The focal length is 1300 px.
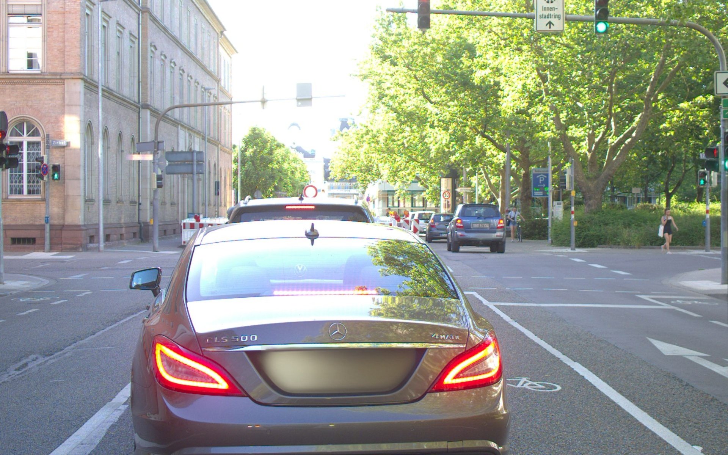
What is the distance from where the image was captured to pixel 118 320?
18.1 meters

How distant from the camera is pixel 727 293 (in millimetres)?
24365

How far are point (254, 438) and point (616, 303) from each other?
16.6m

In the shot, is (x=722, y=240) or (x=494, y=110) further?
(x=494, y=110)

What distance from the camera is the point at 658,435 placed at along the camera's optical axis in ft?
29.2

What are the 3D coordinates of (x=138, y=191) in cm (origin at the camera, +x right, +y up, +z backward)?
(-919, 129, -5364)

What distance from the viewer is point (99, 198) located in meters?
45.5

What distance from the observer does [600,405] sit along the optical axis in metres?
10.3

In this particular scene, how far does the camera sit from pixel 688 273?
31412 mm

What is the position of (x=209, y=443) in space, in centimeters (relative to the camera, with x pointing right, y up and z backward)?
(-66, -94, -560)

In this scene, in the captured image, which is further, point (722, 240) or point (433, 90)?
point (433, 90)

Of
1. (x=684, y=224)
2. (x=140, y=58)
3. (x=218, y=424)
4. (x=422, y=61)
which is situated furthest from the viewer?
(x=422, y=61)

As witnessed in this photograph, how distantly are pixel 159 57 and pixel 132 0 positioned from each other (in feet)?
16.6

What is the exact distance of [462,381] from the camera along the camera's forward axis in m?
5.87

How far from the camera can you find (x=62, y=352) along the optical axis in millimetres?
14095

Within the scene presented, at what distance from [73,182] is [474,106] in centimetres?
2707

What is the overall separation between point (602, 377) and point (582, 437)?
3.27 m

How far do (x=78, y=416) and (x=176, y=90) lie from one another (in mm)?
53977

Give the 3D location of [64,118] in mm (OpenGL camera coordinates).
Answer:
(-10149, 3526, -44364)

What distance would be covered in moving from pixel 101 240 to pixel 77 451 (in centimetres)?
3862

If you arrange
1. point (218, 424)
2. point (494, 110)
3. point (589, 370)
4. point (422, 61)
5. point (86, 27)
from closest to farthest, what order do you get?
point (218, 424) → point (589, 370) → point (86, 27) → point (494, 110) → point (422, 61)

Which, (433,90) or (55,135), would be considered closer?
(55,135)

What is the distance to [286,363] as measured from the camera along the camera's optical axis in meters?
5.71
